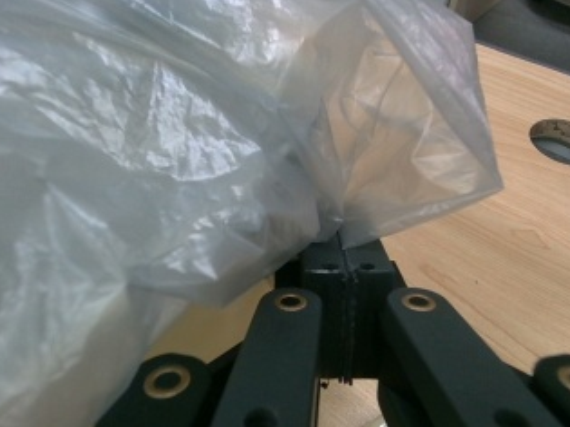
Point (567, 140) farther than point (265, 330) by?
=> 209 millimetres
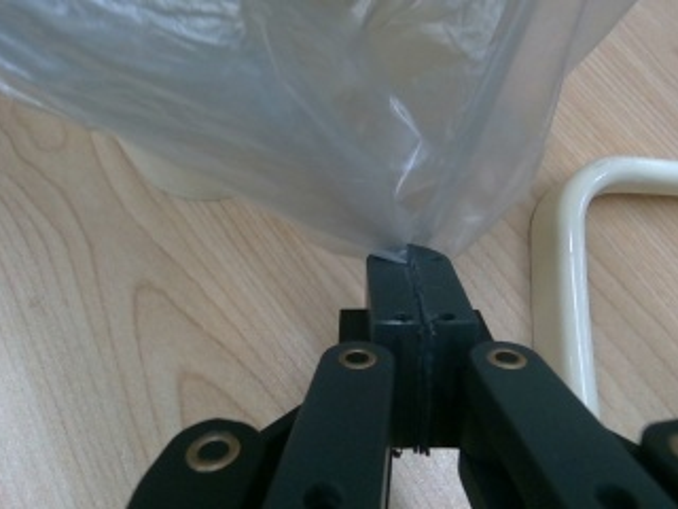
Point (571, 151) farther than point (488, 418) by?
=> 97 millimetres
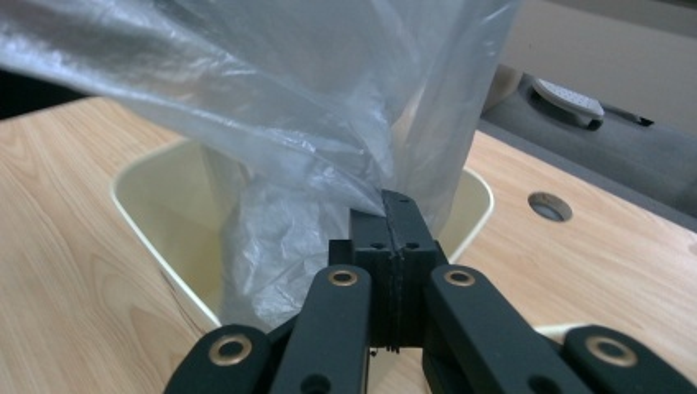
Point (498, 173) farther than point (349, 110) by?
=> 325 millimetres
